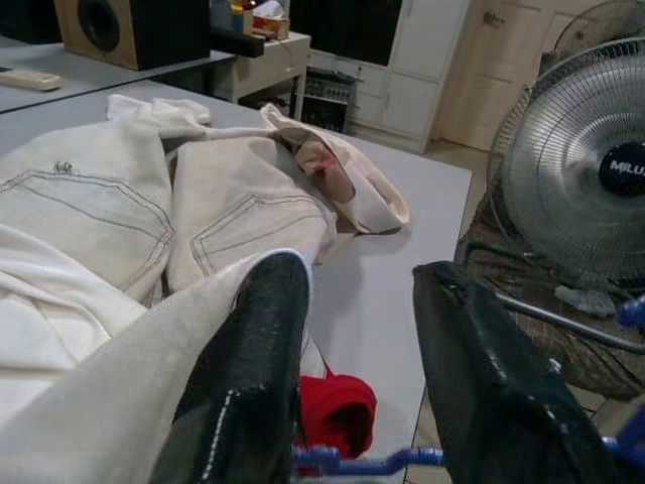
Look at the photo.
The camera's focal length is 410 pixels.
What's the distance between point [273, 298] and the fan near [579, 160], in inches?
32.8 in.
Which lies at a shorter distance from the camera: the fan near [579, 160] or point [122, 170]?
Point [122, 170].
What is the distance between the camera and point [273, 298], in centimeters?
7.6 cm.
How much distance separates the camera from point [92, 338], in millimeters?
210 mm.
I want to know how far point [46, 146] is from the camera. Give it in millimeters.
350 mm.
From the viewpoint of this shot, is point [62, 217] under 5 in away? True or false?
False.
